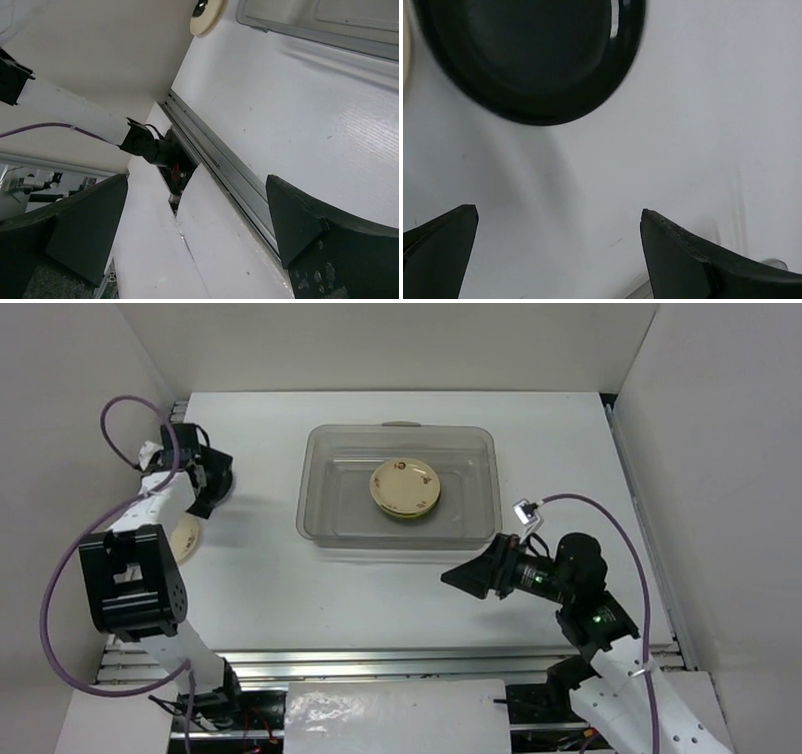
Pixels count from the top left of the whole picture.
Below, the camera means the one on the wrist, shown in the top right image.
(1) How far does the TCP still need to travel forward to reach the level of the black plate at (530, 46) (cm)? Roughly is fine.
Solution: ~11 cm
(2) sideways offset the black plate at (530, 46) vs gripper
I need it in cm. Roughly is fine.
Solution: 2 cm left
